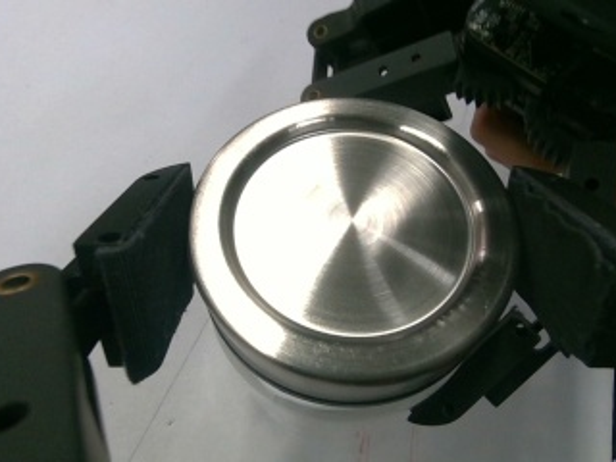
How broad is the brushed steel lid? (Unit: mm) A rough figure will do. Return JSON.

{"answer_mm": 67}

